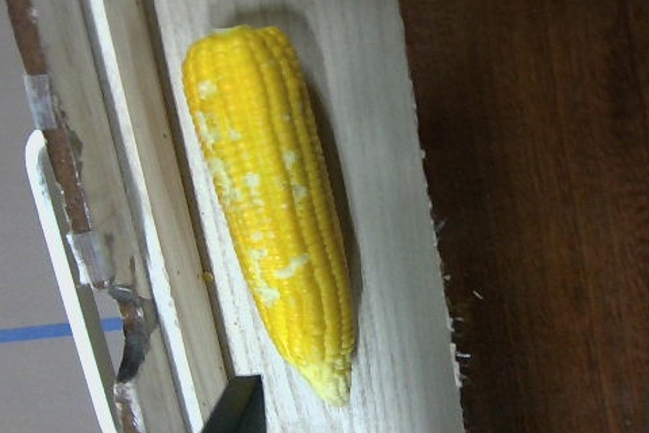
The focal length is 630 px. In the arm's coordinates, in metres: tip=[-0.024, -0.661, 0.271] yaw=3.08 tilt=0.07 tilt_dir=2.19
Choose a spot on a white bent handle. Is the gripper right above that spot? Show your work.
White bent handle: at (79, 301)
Spot straight below the gripper: (415, 223)
Error right in the picture ~ -0.158 m
Error up in the picture ~ -0.026 m
Picture right, in the arm's axes = (cos(yaw), sin(yaw)) = (cos(3.08), sin(3.08)) = (-0.998, 0.062)
Picture up, in the arm's axes = (-sin(yaw), cos(yaw)) = (-0.062, -0.998)
Move = error right * picture right + error up * picture up = -0.158 * (-0.998, 0.062) + (-0.026) * (-0.062, -0.998) = (0.159, 0.016) m
Goal = tip + move = (-0.024, -0.661) + (0.159, 0.016) = (0.135, -0.645) m
Distance to move = sqrt(0.159**2 + 0.016**2) = 0.160 m
Lined up (within 0.02 m)? 0.160 >= 0.02, so no
